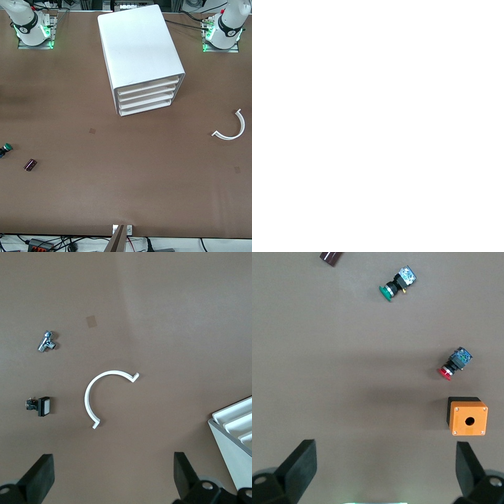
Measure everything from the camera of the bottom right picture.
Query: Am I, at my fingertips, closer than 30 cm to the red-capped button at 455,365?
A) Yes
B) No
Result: B)
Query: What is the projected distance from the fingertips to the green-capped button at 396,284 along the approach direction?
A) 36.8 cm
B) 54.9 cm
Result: A)
